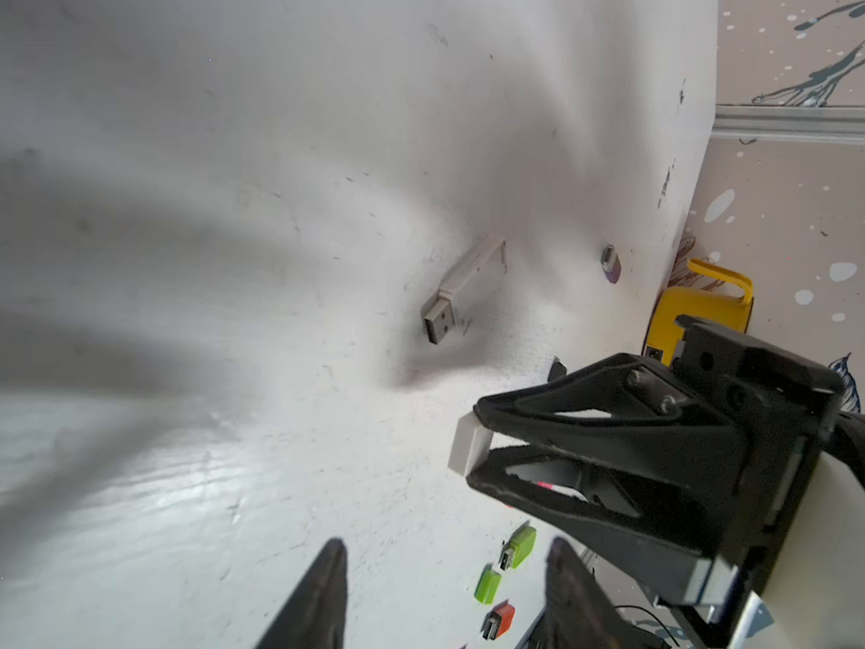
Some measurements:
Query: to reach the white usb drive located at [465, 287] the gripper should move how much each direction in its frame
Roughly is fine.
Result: 1 cm to the right, 2 cm up, 10 cm forward
